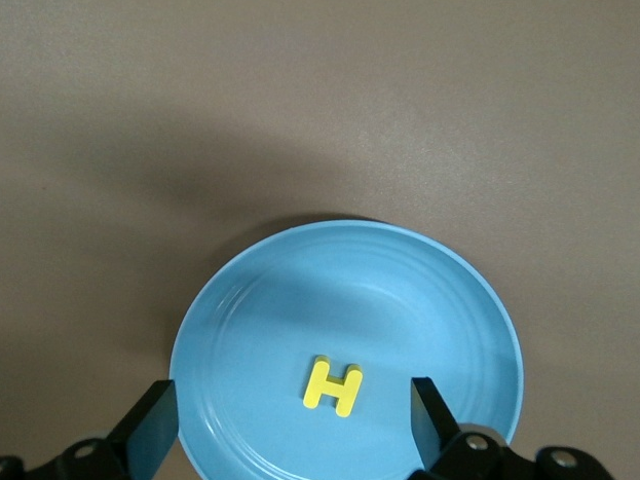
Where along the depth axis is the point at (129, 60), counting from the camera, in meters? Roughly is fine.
0.21
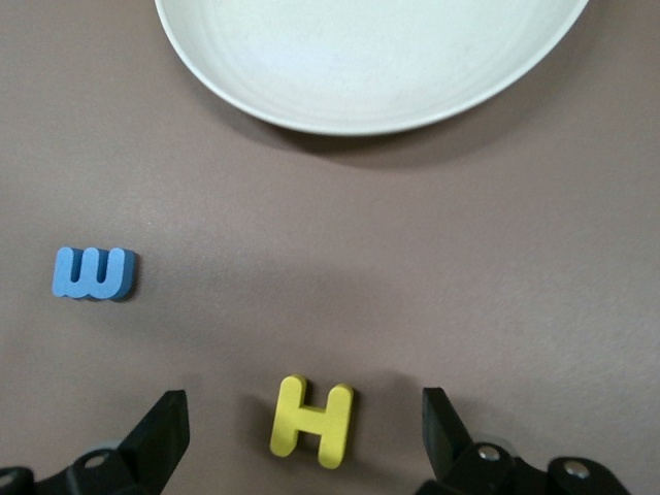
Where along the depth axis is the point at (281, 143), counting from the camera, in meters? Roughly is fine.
0.19
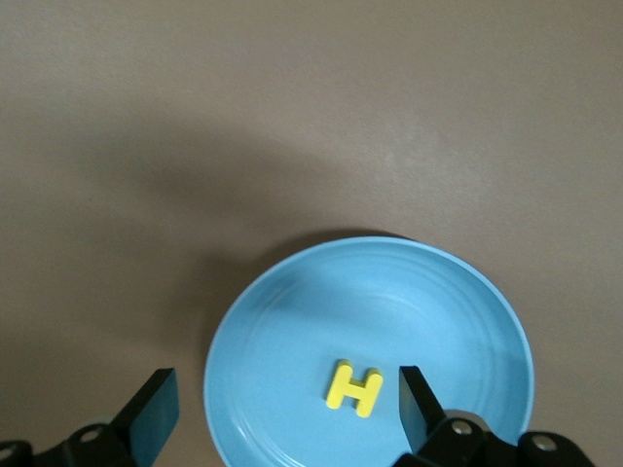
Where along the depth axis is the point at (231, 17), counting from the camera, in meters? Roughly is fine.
0.21
